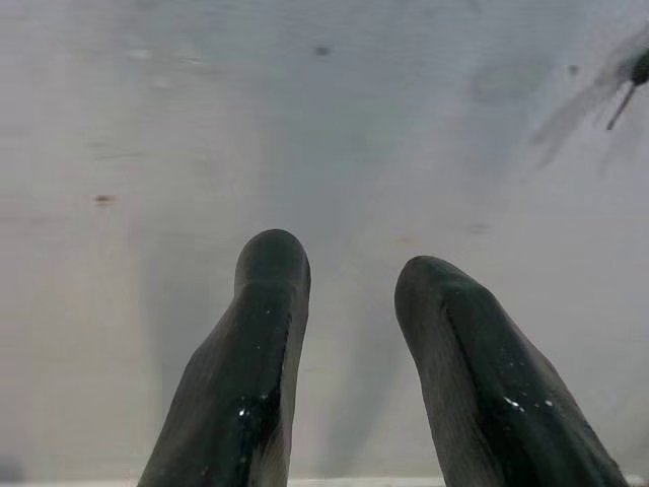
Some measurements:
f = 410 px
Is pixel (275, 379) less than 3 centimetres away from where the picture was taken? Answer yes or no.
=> no
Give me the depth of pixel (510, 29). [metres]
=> approximately 0.348 metres
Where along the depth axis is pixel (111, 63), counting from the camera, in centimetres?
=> approximately 32.3 centimetres
